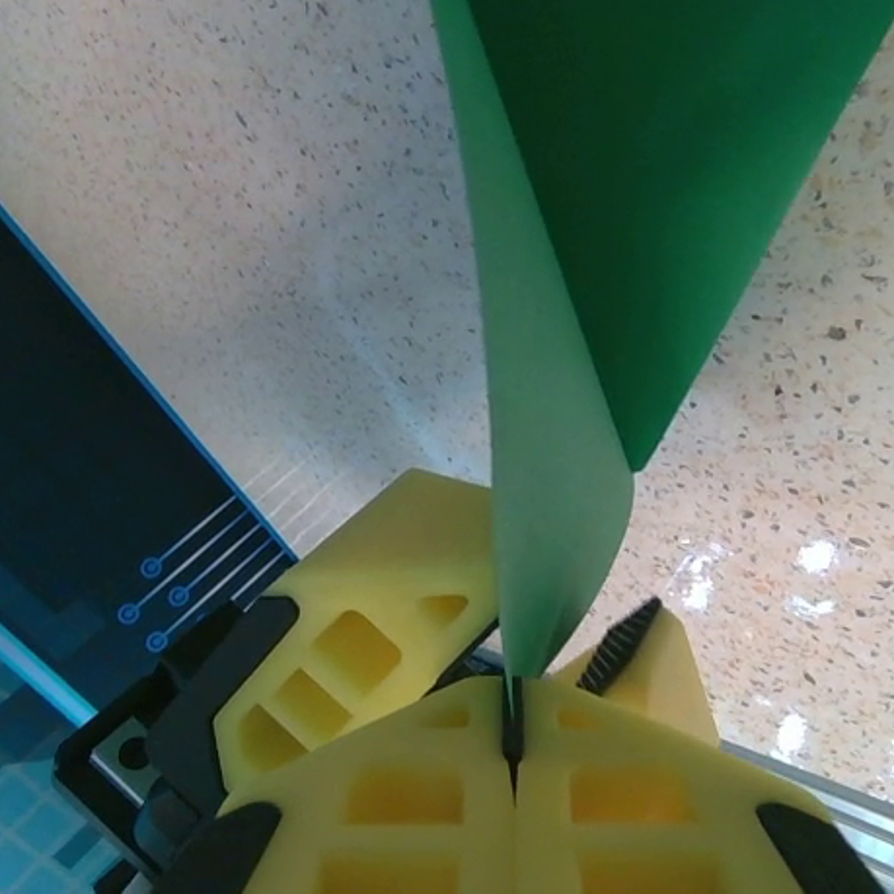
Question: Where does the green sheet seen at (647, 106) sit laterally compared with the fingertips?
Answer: right by 1.9cm

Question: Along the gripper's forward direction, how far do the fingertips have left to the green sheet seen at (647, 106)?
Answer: about 5.3cm

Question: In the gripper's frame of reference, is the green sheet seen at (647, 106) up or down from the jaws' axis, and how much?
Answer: up by 6.6cm

